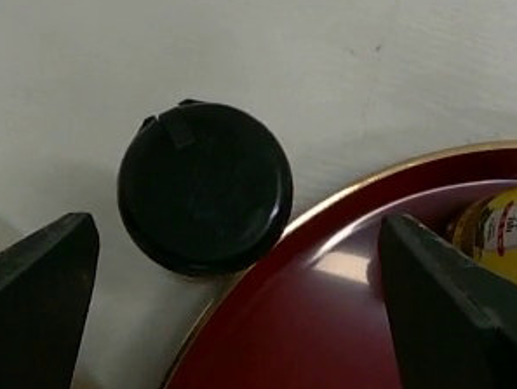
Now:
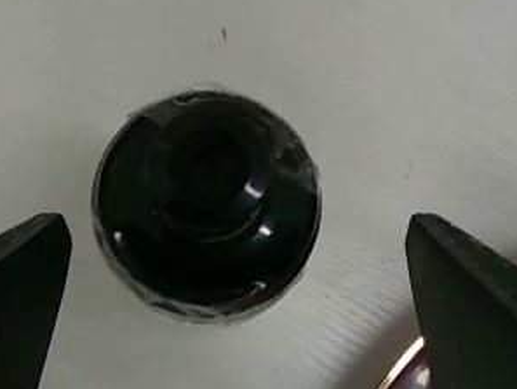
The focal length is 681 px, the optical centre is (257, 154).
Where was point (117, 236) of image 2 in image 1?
moved
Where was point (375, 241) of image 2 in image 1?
hidden
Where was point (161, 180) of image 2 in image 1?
moved
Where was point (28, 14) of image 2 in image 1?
out of view
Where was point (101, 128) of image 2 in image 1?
out of view
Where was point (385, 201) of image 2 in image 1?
hidden
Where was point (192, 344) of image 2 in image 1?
out of view
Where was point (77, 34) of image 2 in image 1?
out of view
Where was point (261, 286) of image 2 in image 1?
out of view
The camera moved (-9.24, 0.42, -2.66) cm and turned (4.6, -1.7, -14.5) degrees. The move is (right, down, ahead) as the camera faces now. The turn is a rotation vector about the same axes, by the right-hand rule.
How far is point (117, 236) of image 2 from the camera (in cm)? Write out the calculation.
Same point in image 1: it moved, so can't triangulate
Estimated depth: about 16.0 cm
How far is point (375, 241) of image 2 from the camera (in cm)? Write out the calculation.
Same point in image 1: hidden, so can't triangulate
Estimated depth: about 28.2 cm
